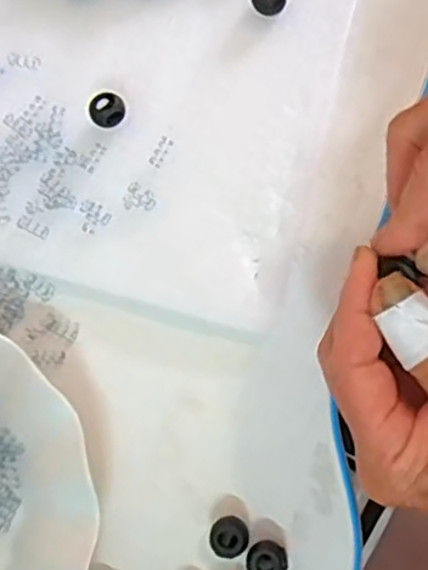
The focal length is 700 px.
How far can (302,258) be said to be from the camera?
13.87 inches

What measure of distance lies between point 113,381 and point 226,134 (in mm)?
137

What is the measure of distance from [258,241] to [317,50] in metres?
0.11

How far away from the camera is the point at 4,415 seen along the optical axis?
0.35 metres

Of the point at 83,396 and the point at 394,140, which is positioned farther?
the point at 83,396

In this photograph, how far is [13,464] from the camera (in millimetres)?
353

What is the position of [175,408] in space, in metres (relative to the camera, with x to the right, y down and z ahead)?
(-0.018, 0.060, 0.353)

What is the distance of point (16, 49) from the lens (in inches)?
15.11

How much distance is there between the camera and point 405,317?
10.27 inches

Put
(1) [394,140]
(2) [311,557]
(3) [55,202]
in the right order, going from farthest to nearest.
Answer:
(3) [55,202]
(2) [311,557]
(1) [394,140]

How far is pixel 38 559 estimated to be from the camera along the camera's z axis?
341mm

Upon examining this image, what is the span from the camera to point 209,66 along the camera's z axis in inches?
14.34

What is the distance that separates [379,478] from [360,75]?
0.21 m

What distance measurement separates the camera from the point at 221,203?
355 millimetres

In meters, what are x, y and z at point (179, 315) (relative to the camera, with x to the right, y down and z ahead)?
(-0.016, 0.014, 0.356)

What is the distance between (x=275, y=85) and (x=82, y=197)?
0.376 ft

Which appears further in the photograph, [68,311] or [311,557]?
[68,311]

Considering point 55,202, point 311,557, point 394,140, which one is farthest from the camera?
point 55,202

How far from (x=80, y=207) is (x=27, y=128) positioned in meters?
0.05

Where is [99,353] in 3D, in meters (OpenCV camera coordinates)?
(-0.057, 0.033, 0.363)

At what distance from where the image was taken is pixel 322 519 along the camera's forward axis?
334mm

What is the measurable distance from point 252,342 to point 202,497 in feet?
0.26

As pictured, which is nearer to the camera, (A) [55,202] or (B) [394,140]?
(B) [394,140]
